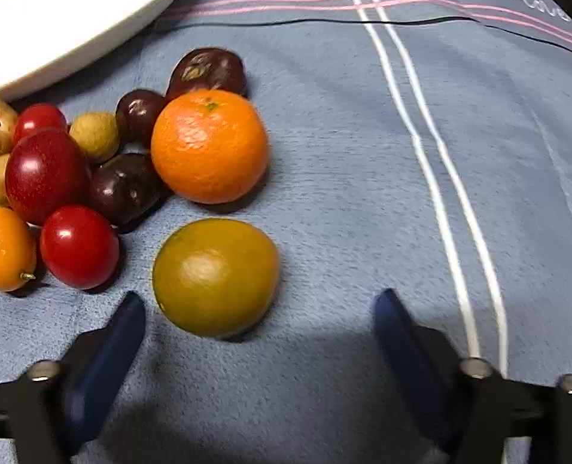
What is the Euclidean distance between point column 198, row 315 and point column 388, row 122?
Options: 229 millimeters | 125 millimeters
125 millimeters
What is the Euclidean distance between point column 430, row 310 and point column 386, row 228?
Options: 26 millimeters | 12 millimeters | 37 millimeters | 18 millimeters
37 millimeters
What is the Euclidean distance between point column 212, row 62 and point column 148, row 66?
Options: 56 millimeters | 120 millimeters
56 millimeters
